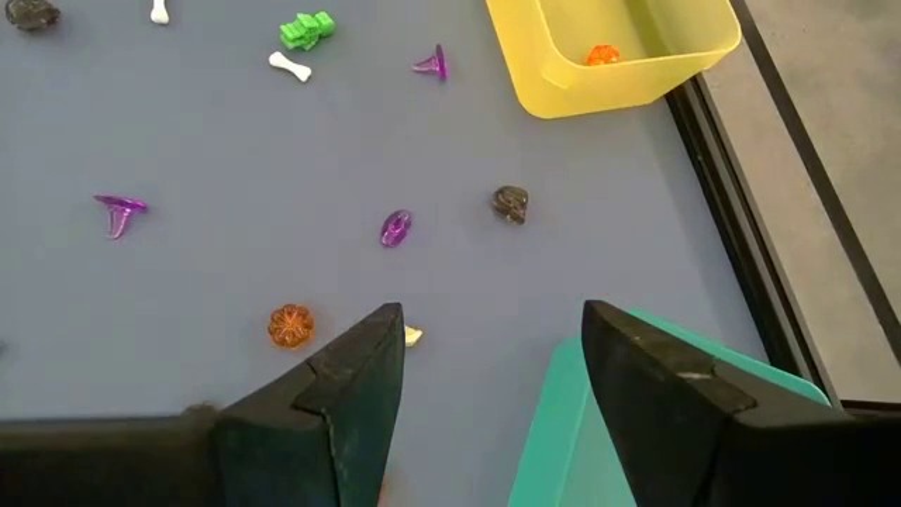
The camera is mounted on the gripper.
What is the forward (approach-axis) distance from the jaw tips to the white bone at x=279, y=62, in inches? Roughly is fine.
The white bone at x=279, y=62 is 8 in ahead.
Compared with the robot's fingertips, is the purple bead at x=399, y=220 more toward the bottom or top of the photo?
The purple bead at x=399, y=220 is closer to the top edge than the robot's fingertips.
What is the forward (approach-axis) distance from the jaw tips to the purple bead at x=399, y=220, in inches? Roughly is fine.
The purple bead at x=399, y=220 is 6 in ahead.
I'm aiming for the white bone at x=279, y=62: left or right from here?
For the white bone at x=279, y=62, it's left.
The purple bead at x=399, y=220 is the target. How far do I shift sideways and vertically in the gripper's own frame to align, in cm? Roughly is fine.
Shift 4 cm left and 2 cm down.
